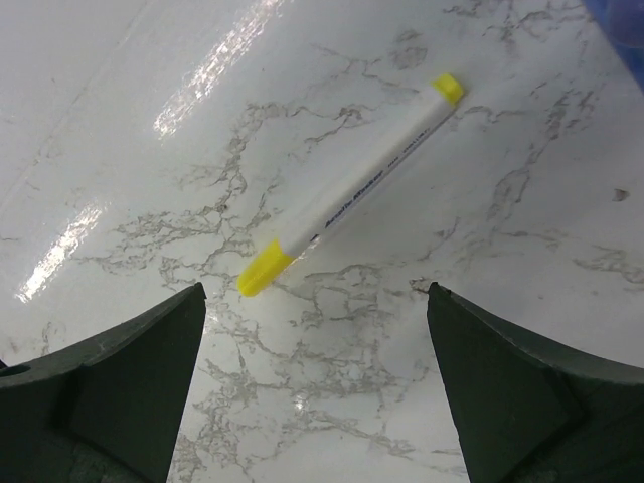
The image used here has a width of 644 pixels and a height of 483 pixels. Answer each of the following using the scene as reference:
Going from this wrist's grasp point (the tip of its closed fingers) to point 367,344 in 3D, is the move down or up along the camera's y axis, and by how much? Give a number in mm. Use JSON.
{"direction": "down", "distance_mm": 28}

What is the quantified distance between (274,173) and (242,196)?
0.060 feet

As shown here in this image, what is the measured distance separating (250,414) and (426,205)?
0.491ft

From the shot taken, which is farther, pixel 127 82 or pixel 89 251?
pixel 89 251

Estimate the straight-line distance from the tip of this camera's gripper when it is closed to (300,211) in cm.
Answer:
4.0

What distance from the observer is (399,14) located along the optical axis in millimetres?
138

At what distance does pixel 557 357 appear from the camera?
8.0cm

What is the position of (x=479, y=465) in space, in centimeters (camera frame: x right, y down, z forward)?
(4.2, 5.9, 10.3)

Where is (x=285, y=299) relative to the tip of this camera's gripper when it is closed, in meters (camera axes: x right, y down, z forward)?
(-0.015, 0.006, 0.039)

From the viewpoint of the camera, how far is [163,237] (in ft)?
0.61

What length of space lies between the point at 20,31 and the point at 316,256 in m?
0.15

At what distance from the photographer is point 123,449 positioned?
0.09m

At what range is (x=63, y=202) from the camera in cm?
18.8

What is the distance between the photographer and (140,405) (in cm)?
9.6

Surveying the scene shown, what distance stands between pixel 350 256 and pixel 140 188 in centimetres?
10.0

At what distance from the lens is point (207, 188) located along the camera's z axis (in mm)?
173

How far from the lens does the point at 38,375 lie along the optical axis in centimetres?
7.1

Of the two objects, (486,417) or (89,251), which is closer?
(486,417)

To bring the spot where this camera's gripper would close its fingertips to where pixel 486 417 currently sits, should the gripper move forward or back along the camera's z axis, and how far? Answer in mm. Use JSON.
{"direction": "back", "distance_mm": 51}

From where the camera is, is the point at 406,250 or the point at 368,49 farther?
the point at 406,250

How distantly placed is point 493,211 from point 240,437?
0.18m

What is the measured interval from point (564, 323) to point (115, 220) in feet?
0.69

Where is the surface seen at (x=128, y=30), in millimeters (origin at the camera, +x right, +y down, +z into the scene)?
(-76, -84, 154)

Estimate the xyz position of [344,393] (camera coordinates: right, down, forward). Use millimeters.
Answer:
(13, 78, 203)

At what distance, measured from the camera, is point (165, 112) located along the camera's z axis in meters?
0.16

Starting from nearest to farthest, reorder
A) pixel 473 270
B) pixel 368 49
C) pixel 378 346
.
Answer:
1. pixel 368 49
2. pixel 473 270
3. pixel 378 346

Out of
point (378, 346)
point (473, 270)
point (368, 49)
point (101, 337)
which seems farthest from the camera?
point (378, 346)
